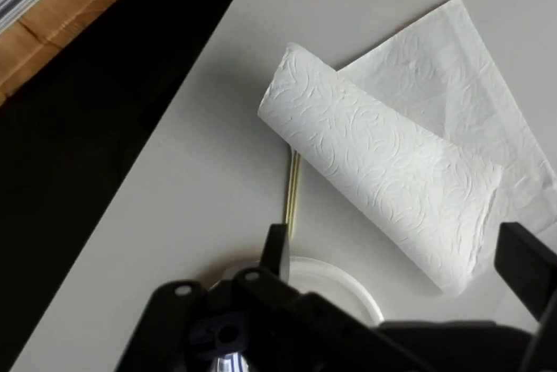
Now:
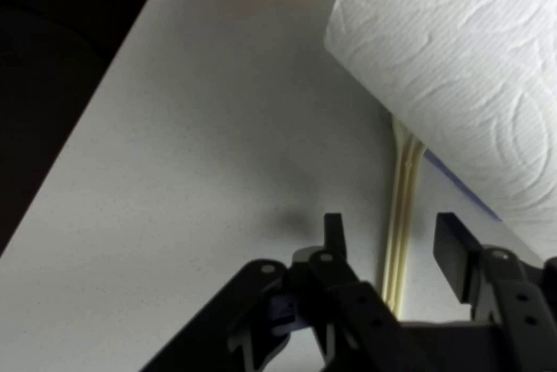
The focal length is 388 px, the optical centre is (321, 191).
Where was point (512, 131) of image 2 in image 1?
[322, 146]
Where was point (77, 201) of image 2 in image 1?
[151, 169]
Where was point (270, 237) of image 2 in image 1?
[237, 187]
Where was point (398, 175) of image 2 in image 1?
[293, 160]
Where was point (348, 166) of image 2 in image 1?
[272, 156]
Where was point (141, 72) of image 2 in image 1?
[181, 113]
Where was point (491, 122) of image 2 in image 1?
[314, 143]
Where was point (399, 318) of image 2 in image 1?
[294, 222]
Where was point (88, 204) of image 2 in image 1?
[156, 171]
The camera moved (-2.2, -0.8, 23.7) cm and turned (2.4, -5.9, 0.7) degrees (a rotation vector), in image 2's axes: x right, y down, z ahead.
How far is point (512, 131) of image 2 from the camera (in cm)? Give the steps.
In image 1: (322, 146)
Lens distortion: small
Corrected for the turn = (322, 146) rotated by (-2.4, 5.9, -0.7) degrees = (362, 162)
Shift in x = 362 − 512 = -150 px
Pixels from centre = 362 − 321 = 41 px
Depth = (focal length × move right − pixels from centre × move ahead) ÷ shift = (388 × (-2.2) − 41 × 23.7) ÷ (-150) = (-853.6 − 971.7) ÷ (-150) = -1825.3 ÷ (-150) = 12.2 cm
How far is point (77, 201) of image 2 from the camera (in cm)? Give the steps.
In image 1: (151, 169)
Lens distortion: small
Corrected for the turn = (151, 169) rotated by (-2.4, 5.9, -0.7) degrees = (197, 188)
Shift in x = 197 − 77 = 120 px
Pixels from centre = 197 − 321 = -124 px
Depth = (focal length × move right − pixels from centre × move ahead) ÷ shift = (388 × (-2.2) − (-124) × 23.7) ÷ 120 = (-853.6 − (-2938.8)) ÷ 120 = 2085.2 ÷ 120 = 17.4 cm
